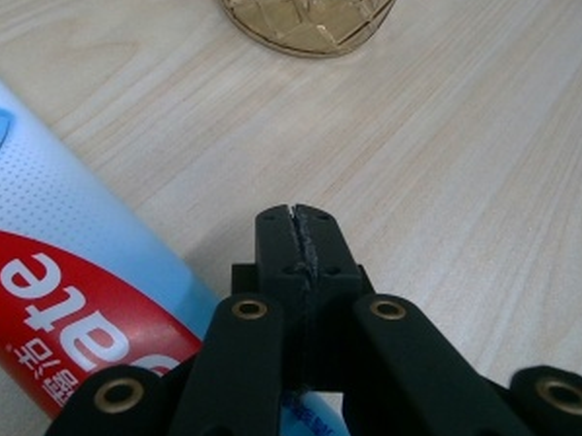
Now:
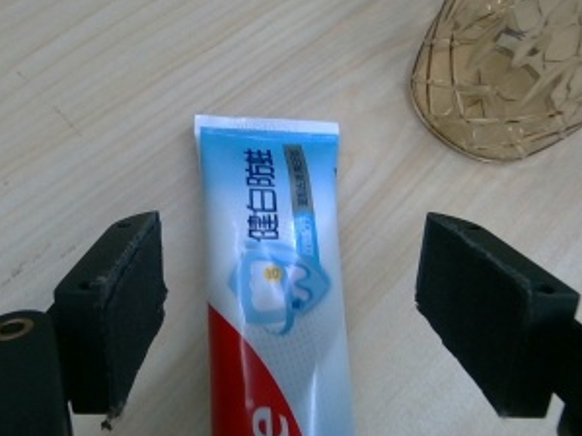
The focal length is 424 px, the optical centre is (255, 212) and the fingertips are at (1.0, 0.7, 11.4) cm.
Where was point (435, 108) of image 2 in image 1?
out of view
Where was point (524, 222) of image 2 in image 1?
[335, 118]
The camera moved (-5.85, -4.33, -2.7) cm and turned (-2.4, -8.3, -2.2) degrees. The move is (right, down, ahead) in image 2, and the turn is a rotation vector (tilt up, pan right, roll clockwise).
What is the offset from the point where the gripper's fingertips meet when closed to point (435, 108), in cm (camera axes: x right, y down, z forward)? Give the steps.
Match in image 1: out of view, so can't triangulate
Estimated depth ≈ 17.7 cm
Right of the camera = (x − centre x) × depth ÷ focal length = (435 − 255) × 17.7 ÷ 424 = 7.5 cm
Down from the camera = (y − centre y) × depth ÷ focal length = (108 − 212) × 17.7 ÷ 424 = -4.3 cm
From the fingertips = (right, down, depth) − fingertips = (7.5, -4.3, 17.7) − (1.0, 0.7, 11.4) = (6.5, -5.0, 6.3) cm
Would closing now pinch that exact spot? no
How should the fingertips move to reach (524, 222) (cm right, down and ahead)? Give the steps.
Match in image 1: (335, 118)
Lens distortion: small
With the camera's turn undone = (335, 118) rotated by (2.4, 8.3, 2.2) degrees = (406, 100)
Shift in y = 100 − 222 = -122 px
Pixels from centre = 100 − 212 = -112 px
Depth = (focal length × move down − pixels from centre × move ahead) ÷ shift = (424 × (-4.33) − (-112) × (-2.7)) ÷ (-122) = (-1835.92 − 302.4) ÷ (-122) = -2138.32 ÷ (-122) = 17.5 cm
Right of the camera = (x − centre x) × depth ÷ focal length = (524 − 255) × 17.5 ÷ 424 = 11.1 cm
Down from the camera = (y − centre y) × depth ÷ focal length = (222 − 212) × 17.5 ÷ 424 = 0.4 cm
From the fingertips = (right, down, depth) − fingertips = (11.1, 0.4, 17.5) − (1.0, 0.7, 11.4) = (10.1, -0.3, 6.1) cm
Would closing now pinch that exact spot? no
